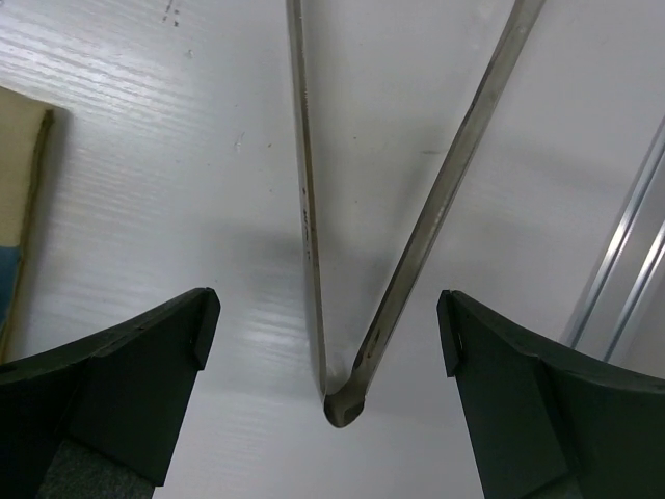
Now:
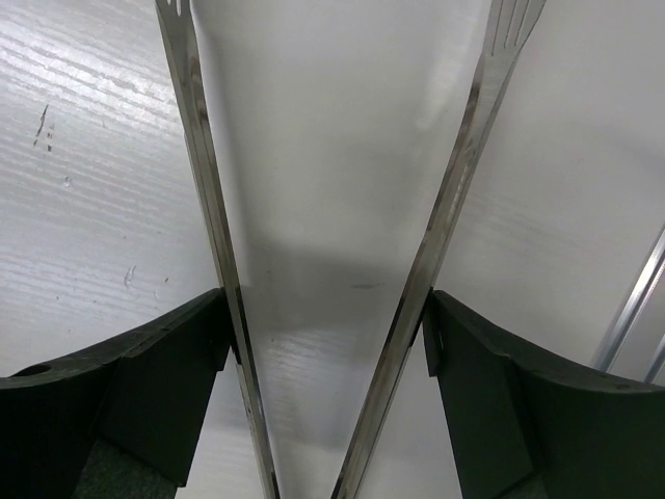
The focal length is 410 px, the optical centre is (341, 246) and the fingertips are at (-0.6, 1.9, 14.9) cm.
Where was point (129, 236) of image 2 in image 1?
[239, 105]
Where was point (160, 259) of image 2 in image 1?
[264, 126]
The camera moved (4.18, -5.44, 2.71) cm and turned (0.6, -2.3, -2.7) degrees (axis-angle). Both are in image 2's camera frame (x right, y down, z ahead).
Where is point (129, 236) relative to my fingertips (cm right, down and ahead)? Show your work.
Match in image 1: (239, 105)
Lens distortion: small
Without the rotation = (239, 105) rotated by (-0.6, 2.3, 2.7) degrees = (263, 107)
Disparity in x = 263 - 129 = 134 px
Pixels from centre = 263 - 341 = -78 px
Depth = (focal length · move right - pixels from centre · move ahead) / disparity = (410 · 4.18 - (-78) · 2.71) / 134 = (1713.8 - (-211.38)) / 134 = 1925.18 / 134 = 14.4 cm
Right of the camera = (x - centre x) · depth / focal length = (129 - 341) · 14.4 / 410 = -7.4 cm
Down from the camera = (y - centre y) · depth / focal length = (236 - 246) · 14.4 / 410 = -0.4 cm
Offset = (right, down, depth) - fingertips = (-7.4, -0.4, 14.4) - (-0.6, 1.9, 14.9) = (-6.8, -2.3, -0.5) cm
Between the fingers? no
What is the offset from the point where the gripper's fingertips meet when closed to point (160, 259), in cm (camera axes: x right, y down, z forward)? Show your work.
Match in image 1: (264, 126)
Lens distortion: small
Without the rotation = (264, 126) rotated by (-0.6, 2.3, 2.7) degrees = (287, 128)
Disparity in y = 128 - 259 = -131 px
Pixels from centre = 128 - 246 = -118 px
Depth = (focal length · move down - pixels from centre · move ahead) / disparity = (410 · (-5.44) - (-118) · 2.71) / (-131) = (-2230.4 - (-319.78)) / (-131) = -1910.62 / (-131) = 14.6 cm
Right of the camera = (x - centre x) · depth / focal length = (160 - 341) · 14.6 / 410 = -6.4 cm
Down from the camera = (y - centre y) · depth / focal length = (259 - 246) · 14.6 / 410 = 0.5 cm
Offset = (right, down, depth) - fingertips = (-6.4, 0.5, 14.6) - (-0.6, 1.9, 14.9) = (-5.8, -1.4, -0.3) cm
Between the fingers? no
